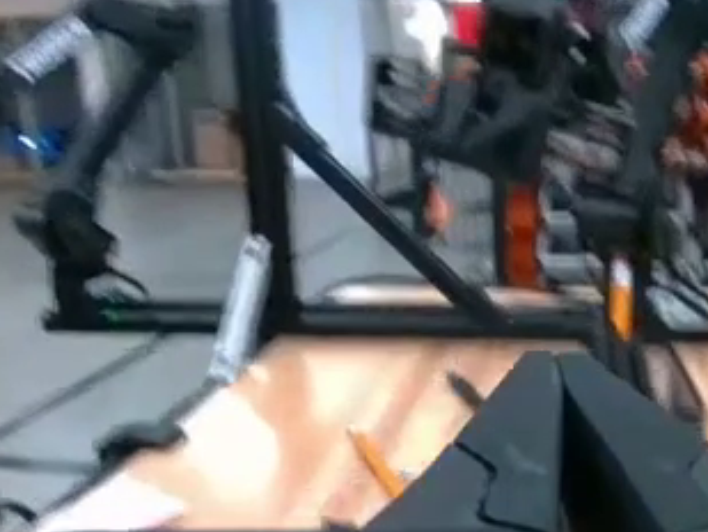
Q1. Which one is closer to the lens, point 56,466 or point 599,480, in this image?
A1. point 599,480

Q2. Checking: how far is point 470,216 from my camera right now, in feet?
A2. 9.8

Q3. What's the additional depth of point 35,8 compared with point 30,390, in feet?
A3. 8.3

Q4. For this image, determine the depth of point 202,88. (in feet)
A4. 18.2

Q5. I need to know: is point 535,136 over 2 feet from the camera?
A5. Nope.

